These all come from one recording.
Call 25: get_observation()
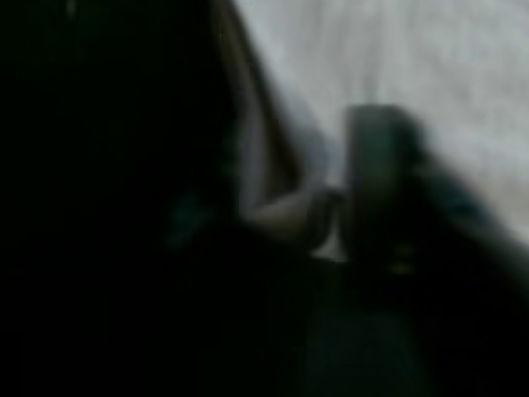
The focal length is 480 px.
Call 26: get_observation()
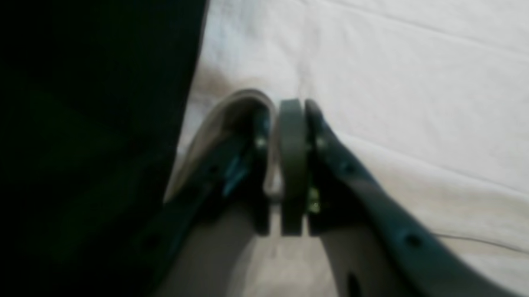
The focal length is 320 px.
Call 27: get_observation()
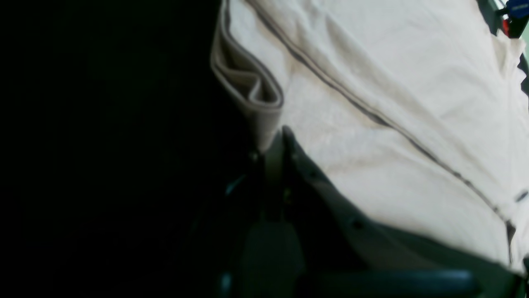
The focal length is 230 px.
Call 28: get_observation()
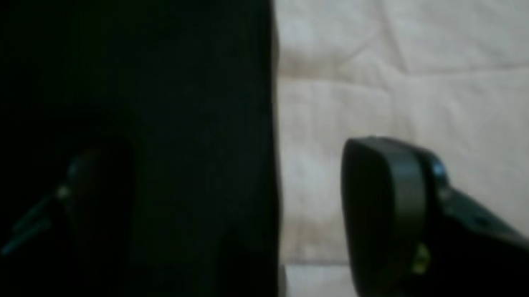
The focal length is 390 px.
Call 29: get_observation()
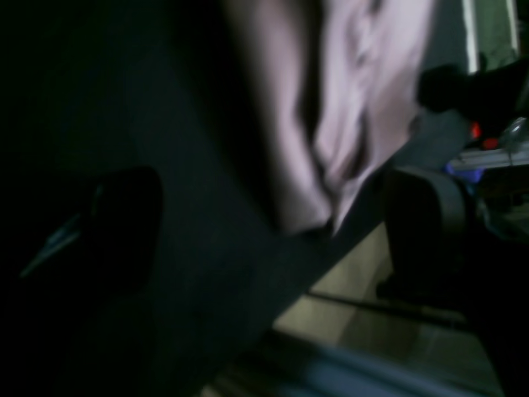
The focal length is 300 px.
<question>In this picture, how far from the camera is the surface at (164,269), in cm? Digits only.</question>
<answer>14.6</answer>
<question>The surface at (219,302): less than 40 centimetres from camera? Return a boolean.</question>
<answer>True</answer>
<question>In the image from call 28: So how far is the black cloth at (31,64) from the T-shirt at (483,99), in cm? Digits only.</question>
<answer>23.7</answer>
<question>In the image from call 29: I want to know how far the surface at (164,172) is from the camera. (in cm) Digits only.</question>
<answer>14.6</answer>
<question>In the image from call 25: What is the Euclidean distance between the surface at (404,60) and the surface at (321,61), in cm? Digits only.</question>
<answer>2.5</answer>
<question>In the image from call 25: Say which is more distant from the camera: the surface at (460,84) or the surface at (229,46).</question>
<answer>surface at (460,84)</answer>
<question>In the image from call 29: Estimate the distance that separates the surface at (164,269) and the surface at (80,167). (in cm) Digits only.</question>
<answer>5.8</answer>
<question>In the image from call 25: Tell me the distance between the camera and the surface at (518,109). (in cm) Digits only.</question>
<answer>13.8</answer>
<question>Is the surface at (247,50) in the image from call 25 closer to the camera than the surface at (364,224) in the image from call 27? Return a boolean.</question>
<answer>False</answer>
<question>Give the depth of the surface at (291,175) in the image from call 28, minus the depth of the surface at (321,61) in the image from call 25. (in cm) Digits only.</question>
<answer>7.5</answer>
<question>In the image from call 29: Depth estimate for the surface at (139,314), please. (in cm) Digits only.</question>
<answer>13.8</answer>
